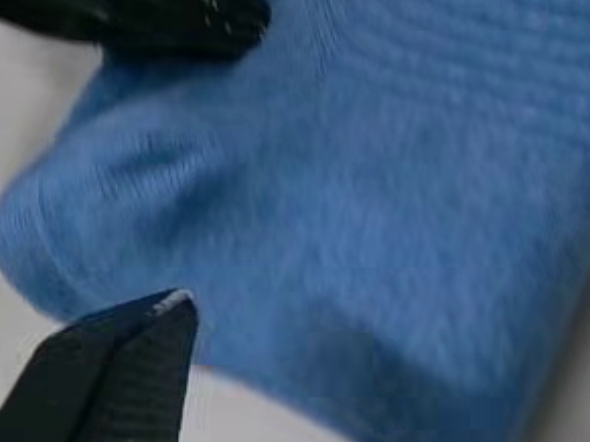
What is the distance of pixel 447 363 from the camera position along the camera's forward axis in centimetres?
10.6

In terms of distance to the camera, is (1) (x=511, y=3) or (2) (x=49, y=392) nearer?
(2) (x=49, y=392)

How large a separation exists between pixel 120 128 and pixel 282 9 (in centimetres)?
3.9

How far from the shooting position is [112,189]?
15.3cm

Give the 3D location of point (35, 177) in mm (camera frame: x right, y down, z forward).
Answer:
(-51, -9, 162)

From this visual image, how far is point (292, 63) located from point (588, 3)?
59mm

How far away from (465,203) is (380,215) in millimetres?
15

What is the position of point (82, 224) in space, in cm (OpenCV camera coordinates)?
(-4.0, 0.1, 15.5)

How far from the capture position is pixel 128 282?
0.497 ft

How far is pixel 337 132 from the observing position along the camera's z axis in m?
0.135

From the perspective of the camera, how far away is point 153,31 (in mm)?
158

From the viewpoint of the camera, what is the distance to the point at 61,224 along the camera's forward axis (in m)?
0.157

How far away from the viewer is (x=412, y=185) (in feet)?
0.391

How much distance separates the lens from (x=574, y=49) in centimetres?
10.7

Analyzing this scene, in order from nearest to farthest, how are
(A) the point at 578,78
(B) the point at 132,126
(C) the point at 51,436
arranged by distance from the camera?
1. (C) the point at 51,436
2. (A) the point at 578,78
3. (B) the point at 132,126

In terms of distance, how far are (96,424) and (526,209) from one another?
0.062 metres

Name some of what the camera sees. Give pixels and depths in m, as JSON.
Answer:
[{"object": "folded cloth", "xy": [396, 153], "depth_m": 0.124}]

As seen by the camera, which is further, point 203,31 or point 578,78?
point 203,31
